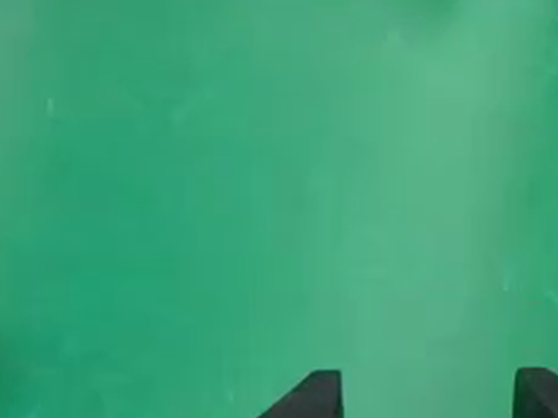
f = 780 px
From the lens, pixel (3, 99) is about 0.391 m away.
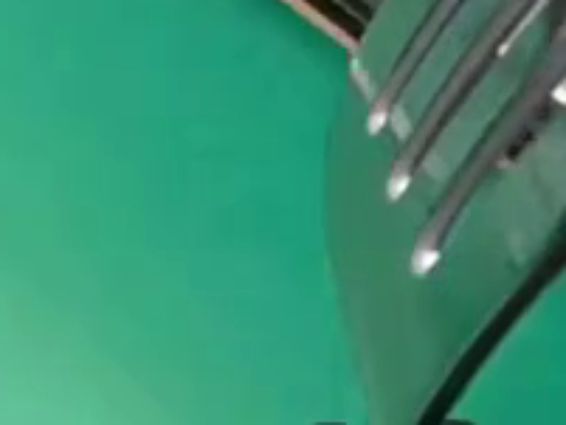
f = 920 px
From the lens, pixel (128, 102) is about 0.310 m away.
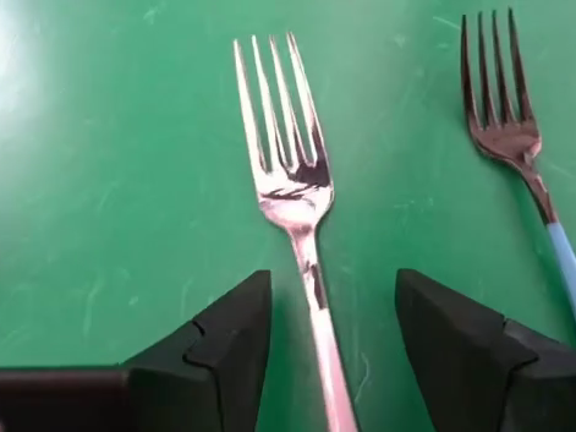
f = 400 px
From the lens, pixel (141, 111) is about 0.151 m away.
